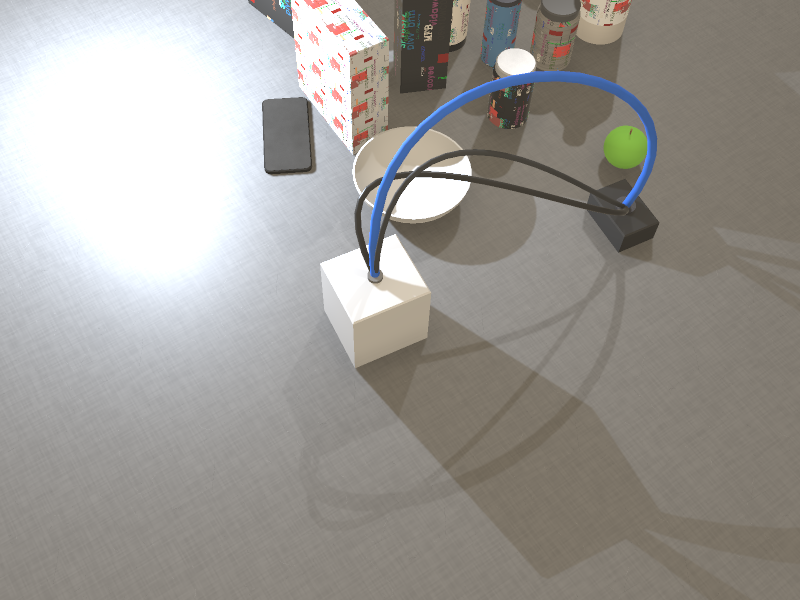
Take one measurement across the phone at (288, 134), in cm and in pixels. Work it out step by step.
True size: about 7.0 cm
Opposite edges: (263, 136), (309, 134)
Size in pixels = sqrt((309 - 263)^2 + (136 - 134)^2) = 46 px
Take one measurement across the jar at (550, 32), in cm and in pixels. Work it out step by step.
True size: about 6.2 cm
Opposite edges: (534, 30), (574, 37)
Size in pixels = sqrt((574 - 534)^2 + (37 - 30)^2) = 41 px
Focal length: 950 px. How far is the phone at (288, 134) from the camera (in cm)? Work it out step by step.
Depth = focal length * true size / size in pixels = 950 * 7.0 / 46 = 144.6 cm
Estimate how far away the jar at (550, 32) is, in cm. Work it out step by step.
Depth = focal length * true size / size in pixels = 950 * 6.2 / 41 = 143.7 cm
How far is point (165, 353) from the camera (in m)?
1.256
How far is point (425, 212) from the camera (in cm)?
138.1
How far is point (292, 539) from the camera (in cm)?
112.7
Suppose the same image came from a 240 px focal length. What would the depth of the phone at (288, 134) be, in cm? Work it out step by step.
Depth = focal length * true size / size in pixels = 240 * 7.0 / 46 = 36.5 cm
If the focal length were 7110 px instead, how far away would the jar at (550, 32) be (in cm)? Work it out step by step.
Depth = focal length * true size / size in pixels = 7110 * 6.2 / 41 = 1075.2 cm
